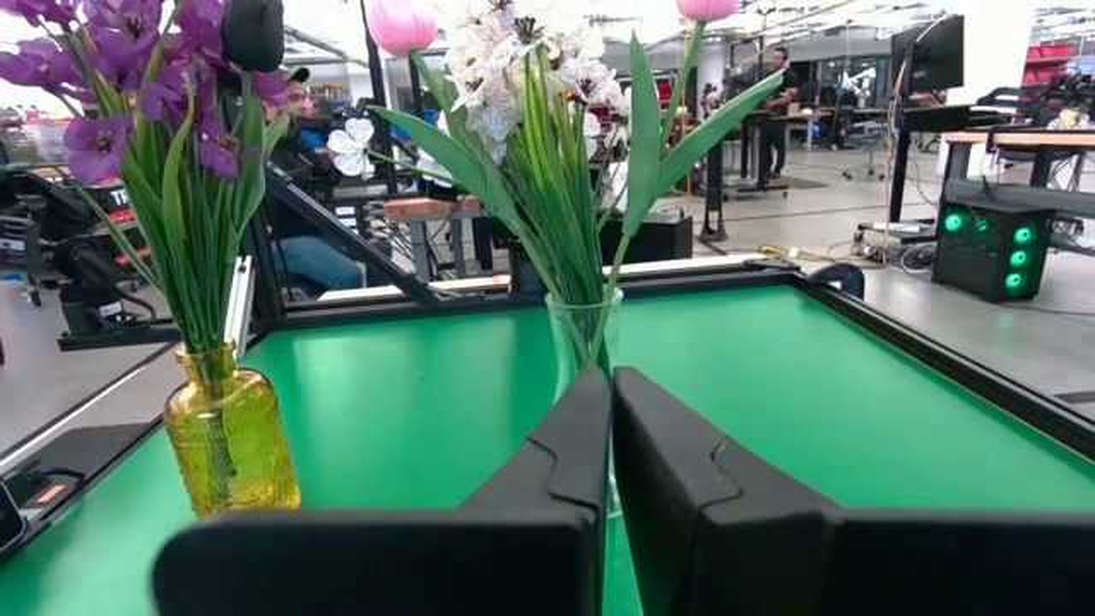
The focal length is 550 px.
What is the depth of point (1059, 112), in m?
2.819
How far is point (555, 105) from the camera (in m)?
0.275
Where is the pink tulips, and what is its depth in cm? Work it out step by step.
Position in the image: (406, 26)
Endpoints: (368, 28), (437, 28)
Apparent size = 437 - 368 = 69 px
Real size ~ 3.3 cm
Depth = focal length * real size / apparent size = 550 * 3.3 / 69 = 26.3 cm
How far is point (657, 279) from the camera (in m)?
0.791
